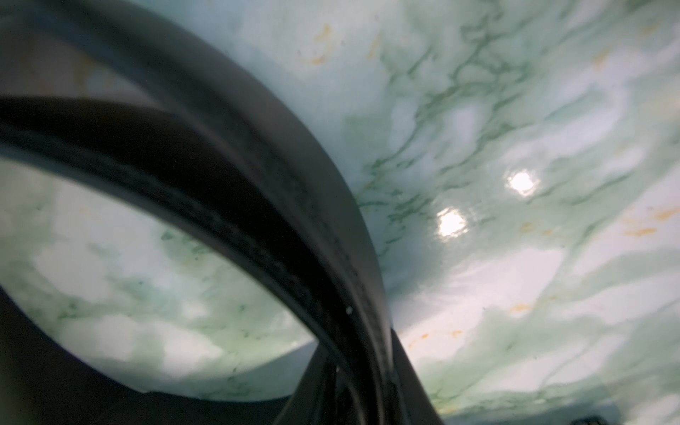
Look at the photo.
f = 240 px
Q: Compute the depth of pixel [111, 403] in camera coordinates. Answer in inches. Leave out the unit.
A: 4.5
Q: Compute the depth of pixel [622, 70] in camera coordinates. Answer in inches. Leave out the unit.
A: 2.2
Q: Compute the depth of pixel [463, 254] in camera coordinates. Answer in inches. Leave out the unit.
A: 3.1
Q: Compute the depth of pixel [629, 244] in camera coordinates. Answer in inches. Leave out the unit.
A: 2.9
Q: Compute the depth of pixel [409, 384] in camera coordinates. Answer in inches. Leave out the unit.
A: 2.6
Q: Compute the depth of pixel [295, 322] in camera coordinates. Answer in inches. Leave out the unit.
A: 3.7
